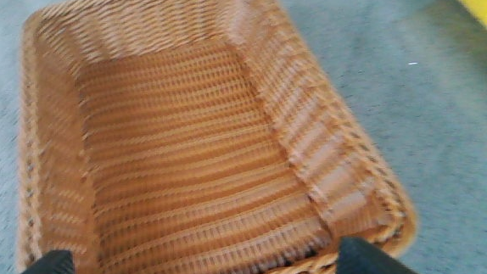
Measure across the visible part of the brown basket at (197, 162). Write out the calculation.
Physical size ≈ 24.2 cm
Edges: (20, 198), (339, 97)
Apparent size = √((339 - 20)² + (198 - 97)²) = 335 px
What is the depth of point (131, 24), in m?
0.431
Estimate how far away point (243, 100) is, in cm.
40.2
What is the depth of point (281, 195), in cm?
33.4
